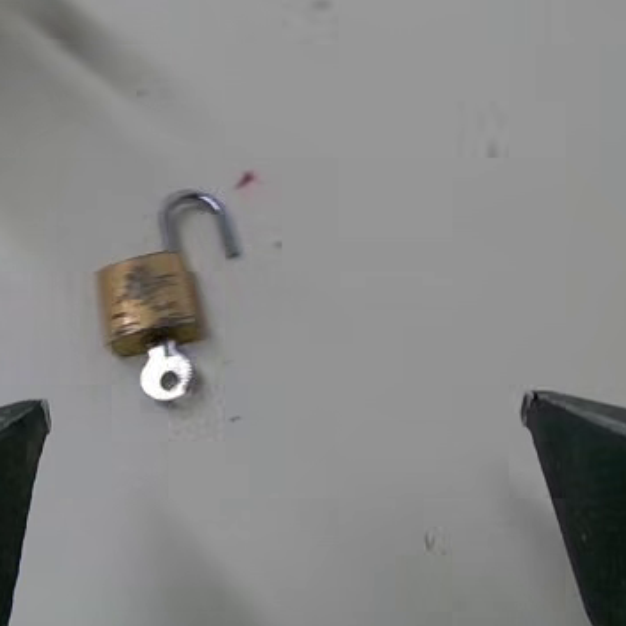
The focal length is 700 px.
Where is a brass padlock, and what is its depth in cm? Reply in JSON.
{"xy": [148, 293], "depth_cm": 18.1}
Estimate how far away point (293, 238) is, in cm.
20.0
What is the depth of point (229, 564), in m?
0.15
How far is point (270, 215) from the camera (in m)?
0.20
